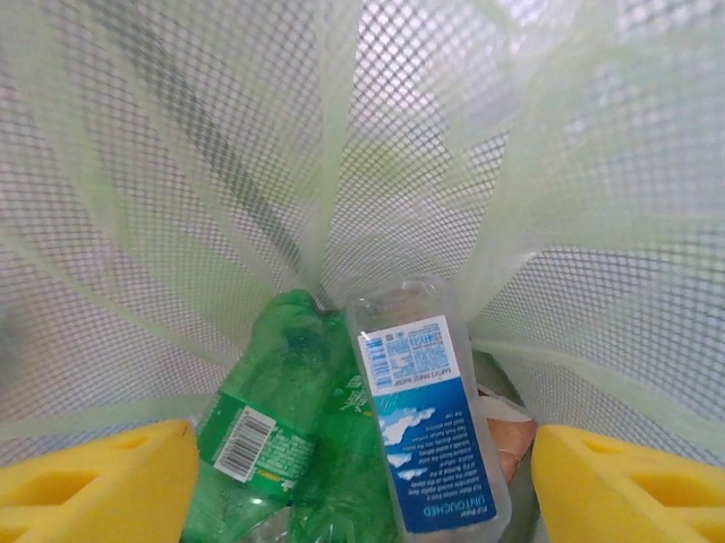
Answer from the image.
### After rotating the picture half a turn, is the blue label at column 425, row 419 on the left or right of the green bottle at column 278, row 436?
left

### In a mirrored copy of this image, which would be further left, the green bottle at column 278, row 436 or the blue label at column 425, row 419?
the blue label

